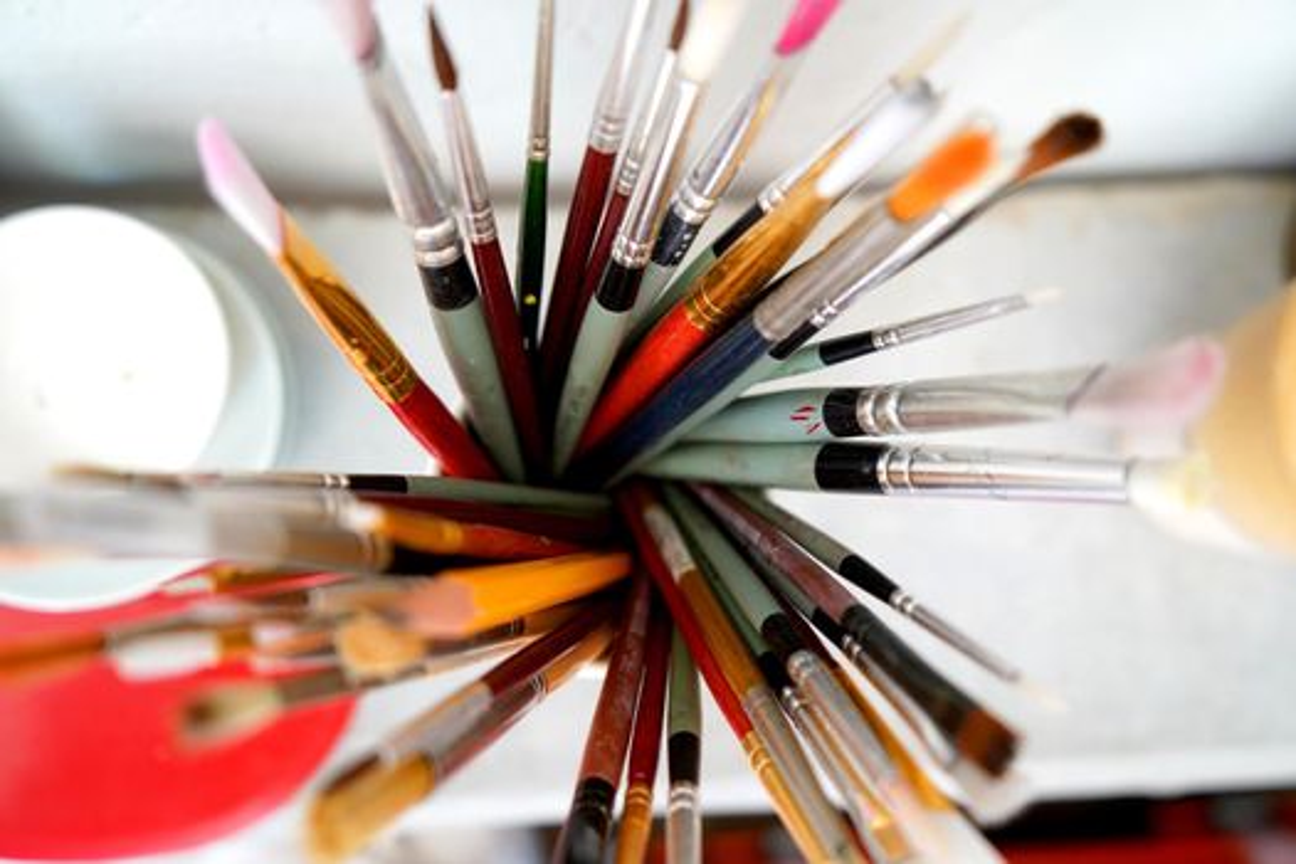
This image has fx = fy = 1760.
**Compute the norm of the vector from the paintbrush bristle seen at (1156, 388) to the metal ferrule seen at (1001, 475). [centimeters]**
5 cm.

**Tell me the distance from the viewpoint to the paintbrush bristle seen at (1156, 388). [centimeters]**
27 cm.

**Let me know the depth of the spot at pixel (181, 304). [centimeters]**
39 cm.

**I'd like the distance from the camera to the flat brush seen at (983, 403). [centimeters]**
30 cm.

**Please tell me the depth of the metal ferrule seen at (1001, 475) as seen from the camera. [centimeters]**
31 cm.

**How far off is the spot at pixel (1277, 699) from whoever took this picture, in centimeters?**
45 cm.

**Compute the depth of the red brush handle seen at (573, 265) in camera coordinates. [centimeters]**
35 cm.

